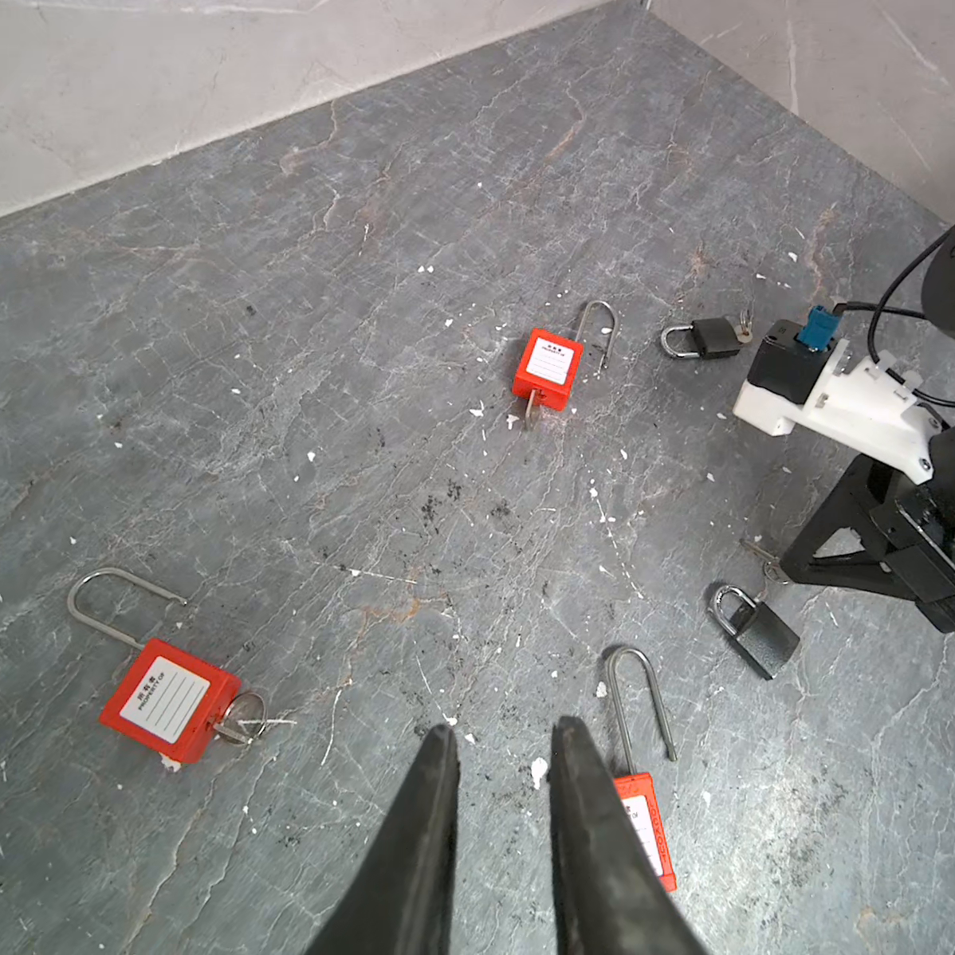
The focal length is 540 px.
Q1. Of the right or left border of the picture, which does the red padlock at x=168, y=705 sit away from?
A1. right

Q2. Which side of centre would the small black padlock at x=758, y=635 appear on in a copy of this photo wrongly mirrored left-to-right once, left or right?
A2. left

Q3. If the photo is rotated 180 degrees, on which side of the small black padlock at x=758, y=635 does the red padlock at x=168, y=705 appear, left or right?
A3. right

